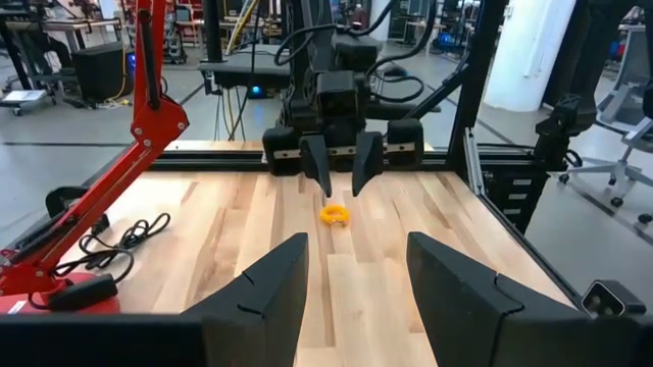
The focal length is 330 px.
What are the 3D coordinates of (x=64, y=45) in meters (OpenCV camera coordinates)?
(-3.554, -1.902, 4.391)

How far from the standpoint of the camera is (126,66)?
15.265 ft

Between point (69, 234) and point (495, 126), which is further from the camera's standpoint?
point (495, 126)

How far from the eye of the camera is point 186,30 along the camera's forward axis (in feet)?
19.476

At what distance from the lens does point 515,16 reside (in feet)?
13.515

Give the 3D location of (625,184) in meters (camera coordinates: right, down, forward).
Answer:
(2.369, -0.022, 2.611)

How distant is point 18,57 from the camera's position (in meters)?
4.167

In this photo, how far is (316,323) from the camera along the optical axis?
0.392 metres

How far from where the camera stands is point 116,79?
4592mm

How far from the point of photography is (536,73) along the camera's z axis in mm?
4327

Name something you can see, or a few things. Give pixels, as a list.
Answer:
- orange ring [334,215]

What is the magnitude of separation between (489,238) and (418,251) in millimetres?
523

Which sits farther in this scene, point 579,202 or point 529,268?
point 579,202

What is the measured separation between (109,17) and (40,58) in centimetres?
119.9

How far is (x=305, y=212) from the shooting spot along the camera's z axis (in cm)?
60.4

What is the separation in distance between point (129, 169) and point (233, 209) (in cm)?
27.4

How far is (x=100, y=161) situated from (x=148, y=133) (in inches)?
129.05

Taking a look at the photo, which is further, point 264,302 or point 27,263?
point 27,263
